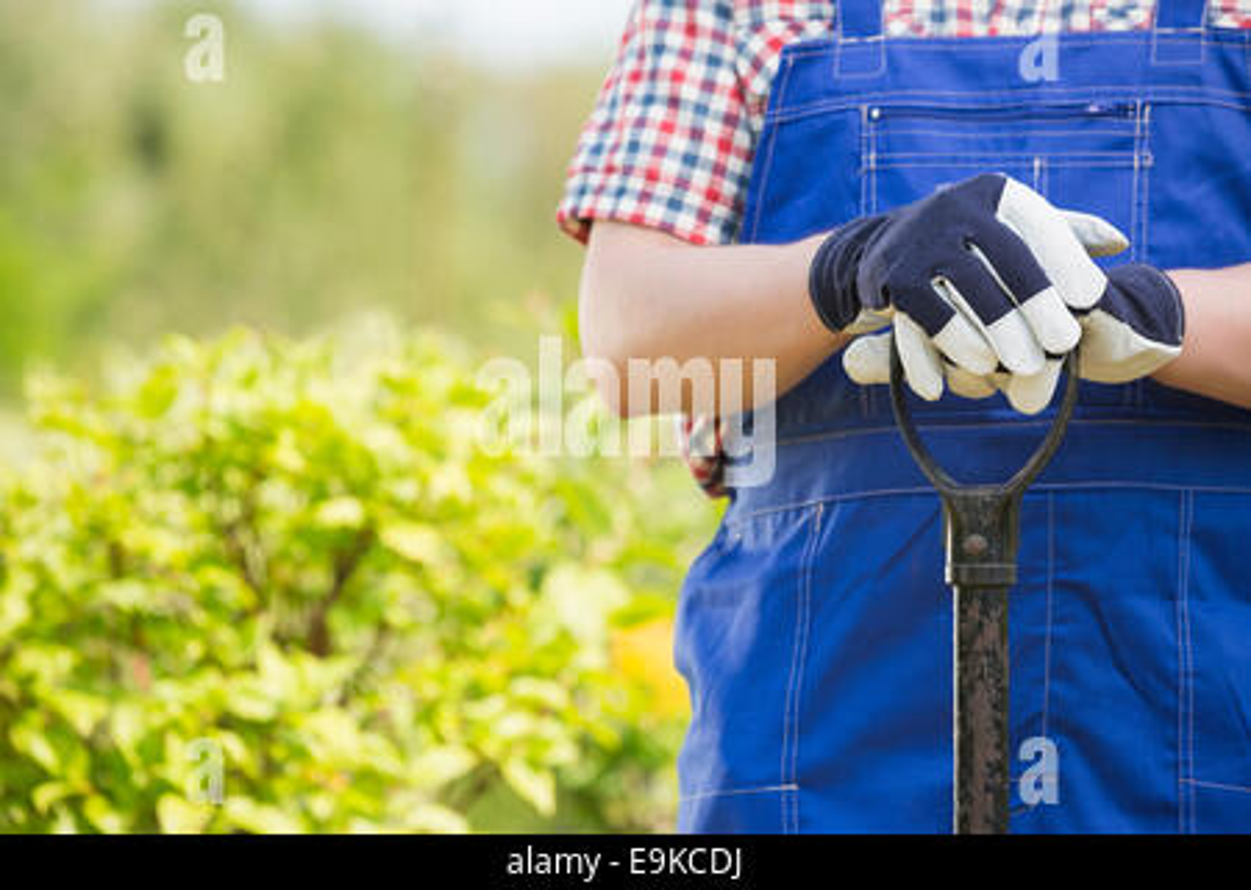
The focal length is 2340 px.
Q: Say the depth of the d-shaped handle grip near x=982, y=502.
A: Approximately 1.43 metres.
Q: distance camera the work glove near x=1102, y=351
A: Approximately 1.47 metres.
Q: What depth would a depth sensor at the camera report for the point at x=1241, y=246?
A: Approximately 1.61 metres.
Q: For this image, determine the depth of the point at x=785, y=749.
A: Approximately 1.62 metres.
Q: depth from camera for the point at x=813, y=40
A: Approximately 1.67 metres.
Q: From this vantage point, how far off is the point at x=1174, y=568?
A: Approximately 1.57 metres.
